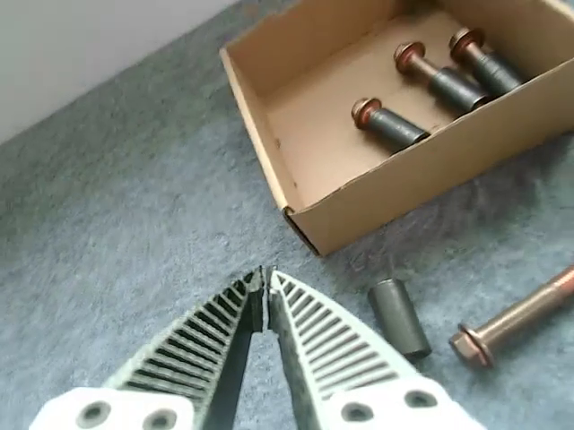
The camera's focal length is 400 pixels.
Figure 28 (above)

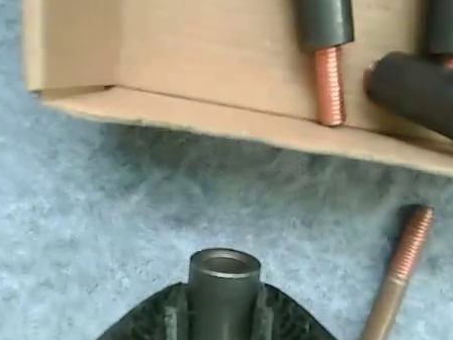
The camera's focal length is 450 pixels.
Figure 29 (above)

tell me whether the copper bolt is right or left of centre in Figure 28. right
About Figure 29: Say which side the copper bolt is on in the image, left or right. right
